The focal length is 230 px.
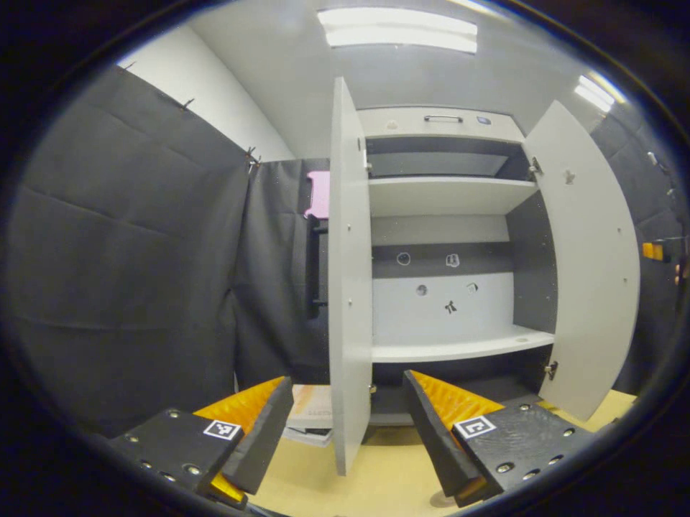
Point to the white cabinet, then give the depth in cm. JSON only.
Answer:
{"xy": [456, 350], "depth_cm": 45.6}

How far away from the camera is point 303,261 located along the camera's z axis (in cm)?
118.9

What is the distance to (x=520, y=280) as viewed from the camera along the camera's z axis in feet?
2.132

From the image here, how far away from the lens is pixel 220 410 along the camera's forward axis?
8.7cm

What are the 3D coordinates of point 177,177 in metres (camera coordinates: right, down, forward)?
(-0.801, -0.444, 0.818)

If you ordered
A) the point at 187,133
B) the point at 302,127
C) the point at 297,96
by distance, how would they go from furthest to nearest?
the point at 302,127 > the point at 297,96 > the point at 187,133

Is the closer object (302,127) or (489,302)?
(489,302)

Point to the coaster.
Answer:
[438, 498]

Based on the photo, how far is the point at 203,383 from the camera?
749 millimetres

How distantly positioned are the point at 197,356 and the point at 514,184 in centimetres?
140.9

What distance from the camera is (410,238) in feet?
2.688

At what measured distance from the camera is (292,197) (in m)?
1.322

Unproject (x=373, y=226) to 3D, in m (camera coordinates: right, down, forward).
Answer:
(0.108, -0.138, 0.858)

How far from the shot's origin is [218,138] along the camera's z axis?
111.2 cm

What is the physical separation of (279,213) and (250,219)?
18.2 cm

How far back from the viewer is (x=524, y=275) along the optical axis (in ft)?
2.054

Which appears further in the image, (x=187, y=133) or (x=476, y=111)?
(x=187, y=133)

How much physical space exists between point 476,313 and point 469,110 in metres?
0.855

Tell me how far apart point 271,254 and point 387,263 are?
67.2cm
